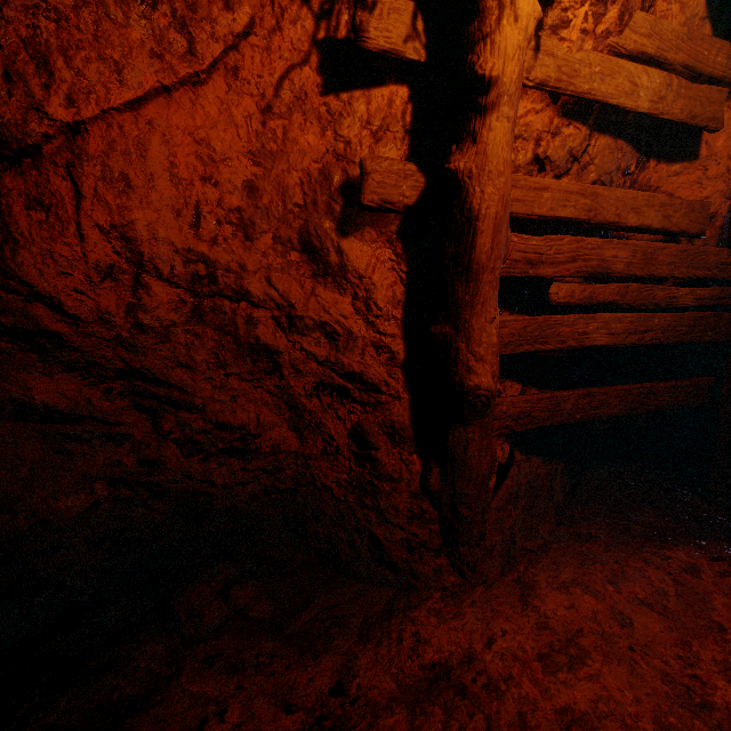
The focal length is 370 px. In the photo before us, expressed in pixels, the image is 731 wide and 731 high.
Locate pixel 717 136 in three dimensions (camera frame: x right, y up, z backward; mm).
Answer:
(2659, 1728, -2758)

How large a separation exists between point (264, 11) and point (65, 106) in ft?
3.52

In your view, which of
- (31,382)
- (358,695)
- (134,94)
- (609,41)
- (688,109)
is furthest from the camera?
(688,109)

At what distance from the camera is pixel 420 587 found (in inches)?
81.0

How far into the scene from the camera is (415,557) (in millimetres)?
2098

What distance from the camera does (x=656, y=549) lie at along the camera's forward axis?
2461 mm

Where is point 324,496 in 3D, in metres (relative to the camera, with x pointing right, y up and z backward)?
(-0.26, -0.84, -2.34)

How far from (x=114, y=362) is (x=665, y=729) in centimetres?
298

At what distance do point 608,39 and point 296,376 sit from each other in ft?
8.80

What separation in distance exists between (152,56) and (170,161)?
0.48 metres

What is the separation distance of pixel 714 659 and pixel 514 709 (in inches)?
46.1

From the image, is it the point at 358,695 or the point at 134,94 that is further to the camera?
the point at 134,94

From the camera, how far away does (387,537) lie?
2.15m

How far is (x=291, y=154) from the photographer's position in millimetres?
1961

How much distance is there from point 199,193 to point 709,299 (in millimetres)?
3689

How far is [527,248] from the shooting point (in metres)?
2.21

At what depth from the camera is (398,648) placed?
68.7 inches

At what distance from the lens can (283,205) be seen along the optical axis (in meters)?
2.01

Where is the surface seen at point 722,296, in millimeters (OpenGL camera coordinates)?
(2827, 547, -2895)

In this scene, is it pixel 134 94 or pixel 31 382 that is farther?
pixel 31 382

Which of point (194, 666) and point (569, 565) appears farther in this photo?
point (569, 565)

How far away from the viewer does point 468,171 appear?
5.47ft

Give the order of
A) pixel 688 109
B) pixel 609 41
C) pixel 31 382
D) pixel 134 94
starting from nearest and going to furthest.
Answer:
pixel 134 94
pixel 31 382
pixel 609 41
pixel 688 109
